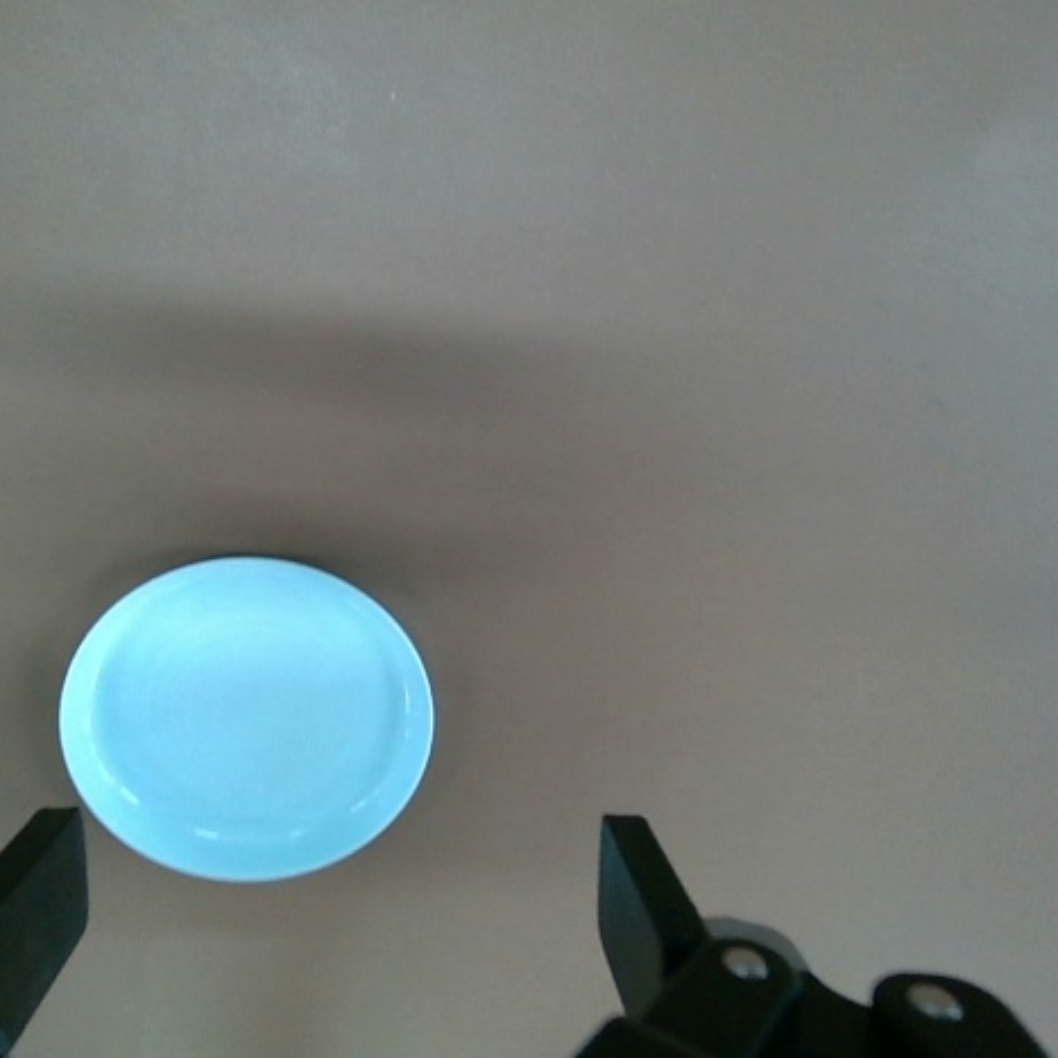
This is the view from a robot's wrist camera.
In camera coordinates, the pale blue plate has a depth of 45.0 centimeters.
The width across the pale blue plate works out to 18.6 centimeters.
